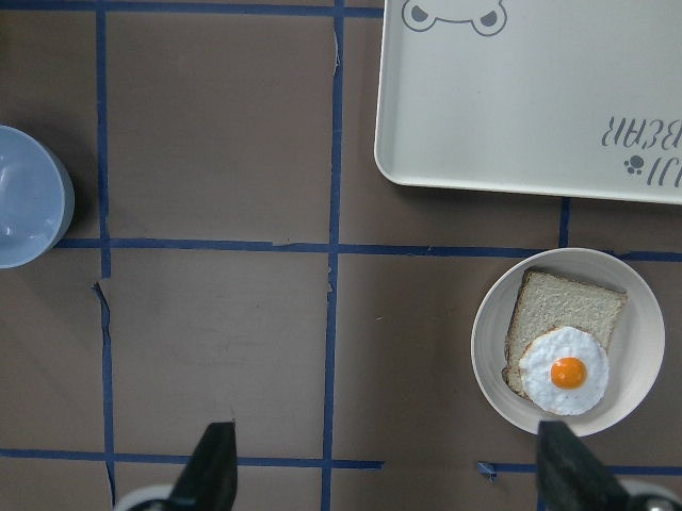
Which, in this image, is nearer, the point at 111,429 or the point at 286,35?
the point at 286,35

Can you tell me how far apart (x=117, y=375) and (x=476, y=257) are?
15.92 inches

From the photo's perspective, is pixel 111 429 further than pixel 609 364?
Yes

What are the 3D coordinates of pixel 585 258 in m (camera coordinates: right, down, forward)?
(0.243, 0.001, 0.497)

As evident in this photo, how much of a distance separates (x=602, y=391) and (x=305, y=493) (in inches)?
13.17

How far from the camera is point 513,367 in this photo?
20.15 inches

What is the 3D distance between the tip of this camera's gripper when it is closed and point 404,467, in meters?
0.424

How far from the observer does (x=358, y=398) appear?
0.535 meters

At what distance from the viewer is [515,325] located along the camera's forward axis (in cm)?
50.7

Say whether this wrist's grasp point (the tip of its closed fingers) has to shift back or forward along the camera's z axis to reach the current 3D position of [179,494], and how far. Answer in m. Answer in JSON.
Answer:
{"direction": "back", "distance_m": 0.049}

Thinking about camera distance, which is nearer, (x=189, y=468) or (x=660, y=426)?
(x=189, y=468)

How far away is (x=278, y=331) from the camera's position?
0.528 meters

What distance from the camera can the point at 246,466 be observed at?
0.543 metres

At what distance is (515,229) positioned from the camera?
20.31 inches

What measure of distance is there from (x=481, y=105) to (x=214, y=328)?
361 millimetres

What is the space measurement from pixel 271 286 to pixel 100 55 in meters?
0.291

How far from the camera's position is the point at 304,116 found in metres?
0.505

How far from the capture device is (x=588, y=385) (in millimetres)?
503

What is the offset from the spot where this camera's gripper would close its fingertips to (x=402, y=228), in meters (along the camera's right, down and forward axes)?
(0.048, -0.088, 0.356)

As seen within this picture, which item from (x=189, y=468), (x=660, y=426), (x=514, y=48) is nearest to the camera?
(x=189, y=468)

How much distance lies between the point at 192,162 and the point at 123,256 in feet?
0.405

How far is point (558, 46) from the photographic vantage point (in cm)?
49.5

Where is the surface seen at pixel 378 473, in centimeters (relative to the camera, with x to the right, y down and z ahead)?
(3.8, 23.8, 54.3)

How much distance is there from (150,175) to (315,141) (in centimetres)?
17.4

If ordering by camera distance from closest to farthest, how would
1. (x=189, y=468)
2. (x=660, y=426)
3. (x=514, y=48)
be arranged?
(x=189, y=468), (x=514, y=48), (x=660, y=426)

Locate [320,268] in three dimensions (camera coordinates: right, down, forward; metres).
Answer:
(-0.025, 0.012, 0.521)

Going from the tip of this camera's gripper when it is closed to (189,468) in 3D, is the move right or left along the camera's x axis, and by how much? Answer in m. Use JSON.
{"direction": "left", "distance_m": 0.050}
